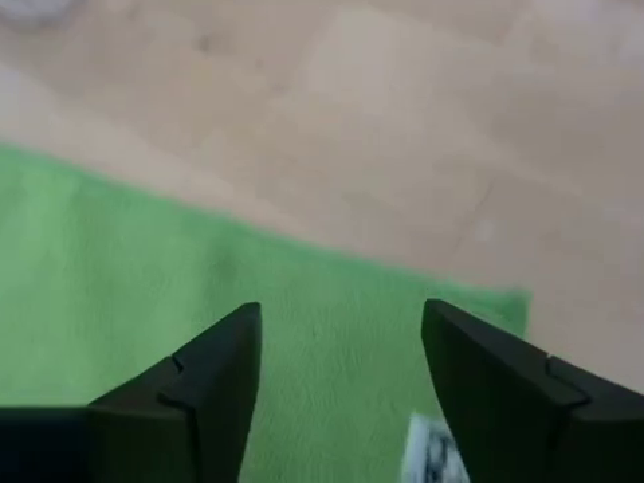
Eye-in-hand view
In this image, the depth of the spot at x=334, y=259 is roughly 144 mm.
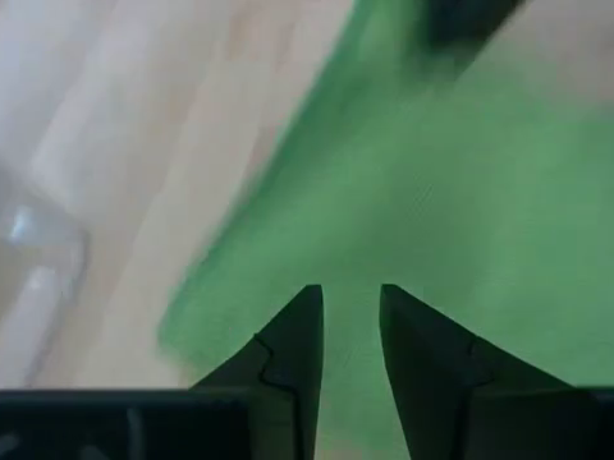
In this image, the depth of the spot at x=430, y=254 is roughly 163 mm.
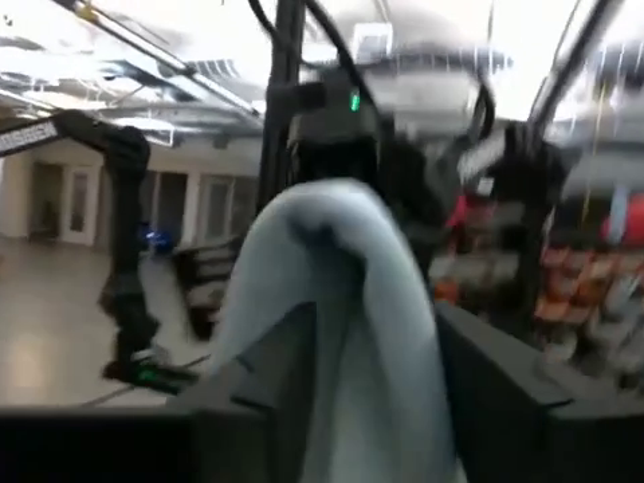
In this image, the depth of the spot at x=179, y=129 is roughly 5102 mm.
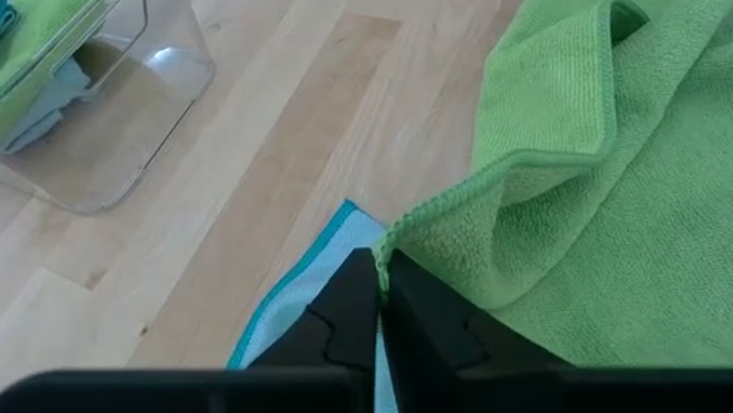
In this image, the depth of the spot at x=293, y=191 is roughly 279 mm.
